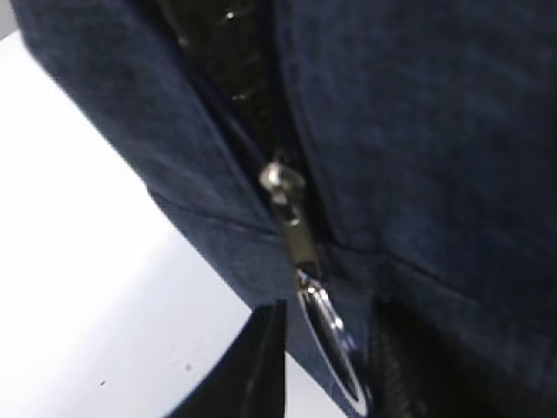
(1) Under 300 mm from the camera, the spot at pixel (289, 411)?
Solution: yes
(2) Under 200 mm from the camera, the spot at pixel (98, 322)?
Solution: no
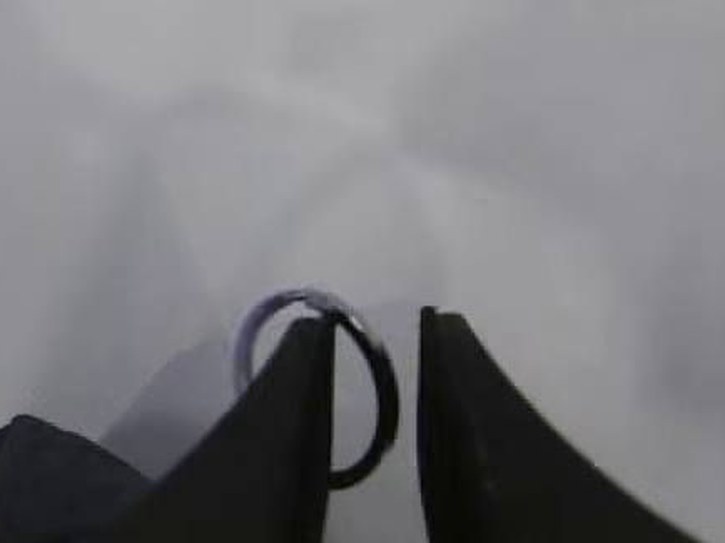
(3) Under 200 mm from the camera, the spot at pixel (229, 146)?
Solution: no
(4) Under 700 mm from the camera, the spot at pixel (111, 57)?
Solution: yes
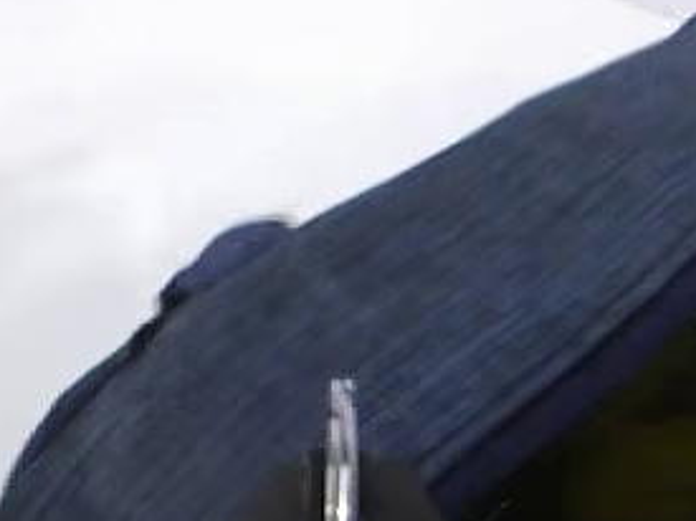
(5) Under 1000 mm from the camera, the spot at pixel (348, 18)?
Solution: yes
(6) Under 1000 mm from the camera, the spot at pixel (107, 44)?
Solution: yes
